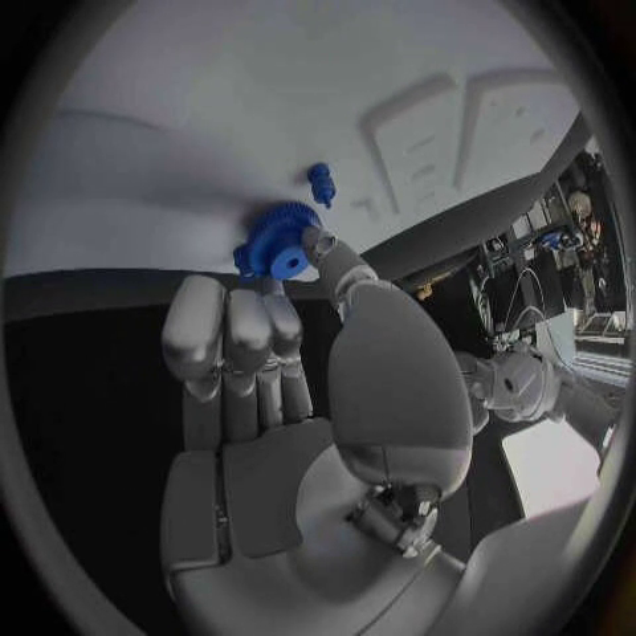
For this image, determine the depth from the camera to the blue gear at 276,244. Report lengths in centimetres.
11.5 centimetres.
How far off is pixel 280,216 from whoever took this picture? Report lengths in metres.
0.106 metres.
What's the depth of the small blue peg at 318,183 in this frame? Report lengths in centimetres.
8.7 centimetres.
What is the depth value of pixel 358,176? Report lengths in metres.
0.104 metres.
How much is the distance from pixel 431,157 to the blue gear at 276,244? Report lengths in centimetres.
11.7 centimetres.
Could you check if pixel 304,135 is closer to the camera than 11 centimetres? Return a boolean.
True
